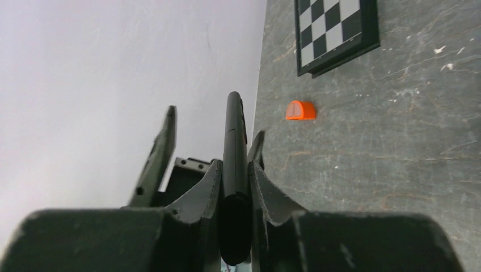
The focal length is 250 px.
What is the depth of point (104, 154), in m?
0.712
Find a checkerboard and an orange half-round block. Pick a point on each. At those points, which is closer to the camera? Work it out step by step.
Checkerboard: pixel (335, 34), depth ≈ 39.7 cm
Orange half-round block: pixel (300, 110), depth ≈ 49.2 cm
Depths: 39.7 < 49.2
Answer: checkerboard
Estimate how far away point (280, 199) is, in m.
0.088
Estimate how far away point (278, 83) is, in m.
0.639
